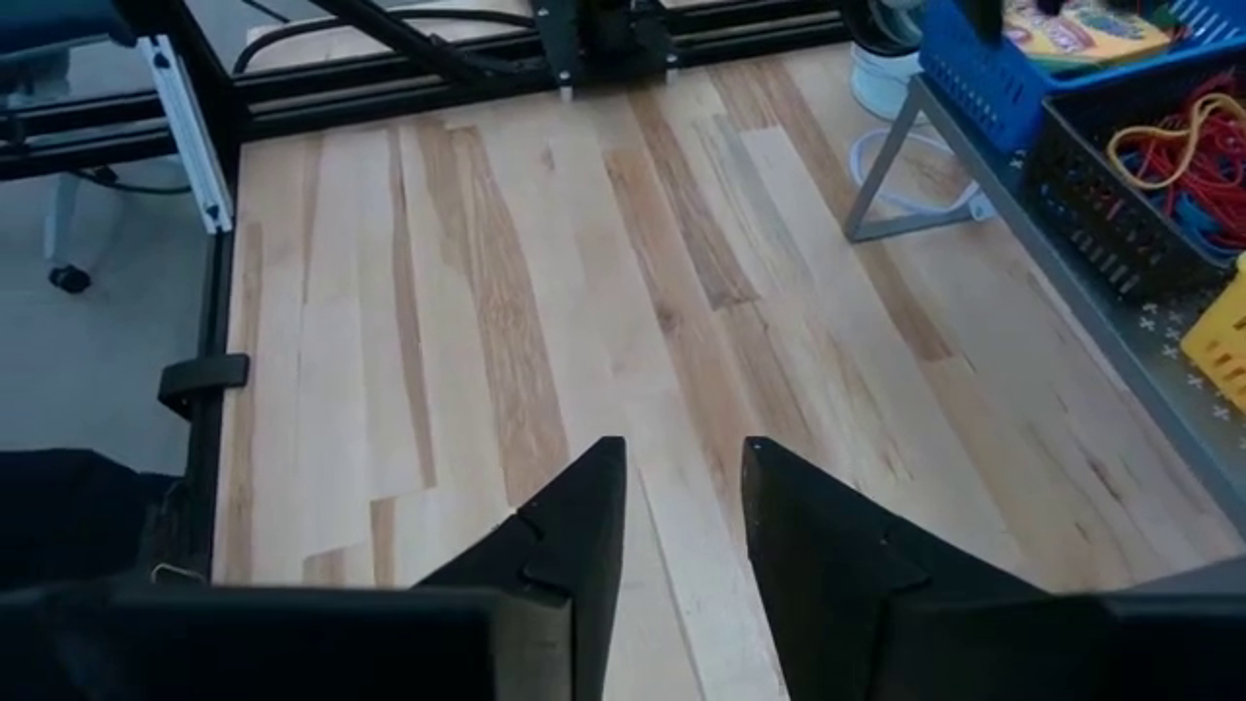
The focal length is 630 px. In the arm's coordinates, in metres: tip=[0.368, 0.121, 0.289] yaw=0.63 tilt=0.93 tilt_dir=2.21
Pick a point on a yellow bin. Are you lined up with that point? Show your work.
Yellow bin: at (1213, 343)
Where the gripper would land if it went straight down: (651, 667)
Offset right in the image ≈ 0.242 m
Offset up in the image ≈ 0.107 m
Image right, in the arm's axes = (cos(yaw), sin(yaw)) = (cos(0.63), sin(0.63)) = (0.808, 0.589)
Image up, in the arm's axes = (-sin(yaw), cos(yaw)) = (-0.589, 0.808)
Move = offset right * image right + offset up * image up = 0.242 * (0.808, 0.589) + 0.107 * (-0.589, 0.808) = (0.133, 0.229) m
Goal = tip + move = (0.368, 0.121) + (0.133, 0.229) = (0.501, 0.350) m
Length of the move = sqrt(0.133^2 + 0.229^2) = 0.265 m
Lined up (within 0.02 m)? 0.265 >= 0.02, so no
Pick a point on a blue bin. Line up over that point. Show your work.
Blue bin: at (997, 86)
Where the gripper would land if it went straight down: (651, 667)
Offset right in the image ≈ 0.188 m
Offset up in the image ≈ 0.259 m
Image right, in the arm's axes = (cos(yaw), sin(yaw)) = (cos(0.63), sin(0.63)) = (0.808, 0.589)
Image up, in the arm's axes = (-sin(yaw), cos(yaw)) = (-0.589, 0.808)
Move = offset right * image right + offset up * image up = 0.188 * (0.808, 0.589) + 0.259 * (-0.589, 0.808) = (-0.001, 0.320) m
Goal = tip + move = (0.368, 0.121) + (-0.001, 0.320) = (0.367, 0.441) m
Length of the move = sqrt((-0.001)^2 + 0.320^2) = 0.320 m
Already lined up (within 0.02 m)? 0.320 >= 0.02, so no
